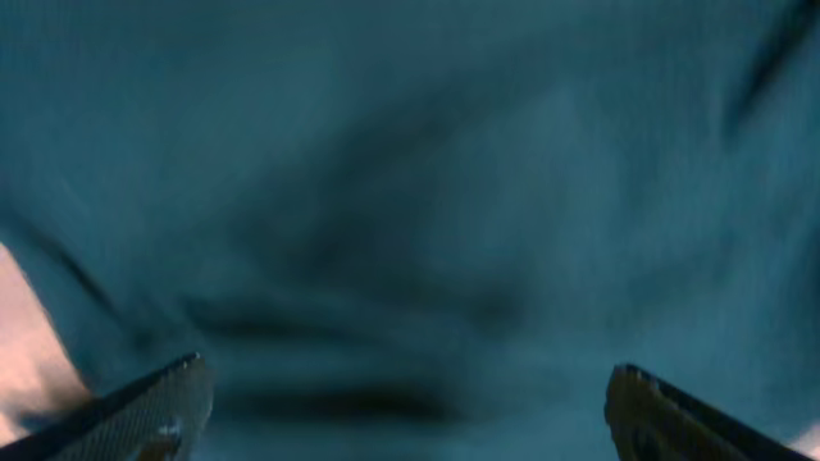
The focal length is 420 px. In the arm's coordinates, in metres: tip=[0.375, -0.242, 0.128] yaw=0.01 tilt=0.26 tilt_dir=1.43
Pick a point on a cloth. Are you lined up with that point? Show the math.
Cloth: at (428, 204)
Going straight down, the gripper lands at: (399, 245)
Offset right in the picture: about 0.015 m
Offset up in the picture: about 0.023 m
Picture right, in the arm's axes = (cos(yaw), sin(yaw)) = (cos(0.01), sin(0.01)) = (1.000, 0.010)
Picture up, in the arm's axes = (-sin(yaw), cos(yaw)) = (-0.010, 1.000)
Move = offset right * picture right + offset up * picture up = 0.015 * (1.000, 0.010) + 0.023 * (-0.010, 1.000) = (0.015, 0.023) m
Goal = tip + move = (0.375, -0.242) + (0.015, 0.023) = (0.390, -0.219) m
Length of the move = sqrt(0.015^2 + 0.023^2) = 0.027 m
Lined up (within 0.02 m)? 0.027 >= 0.02, so no
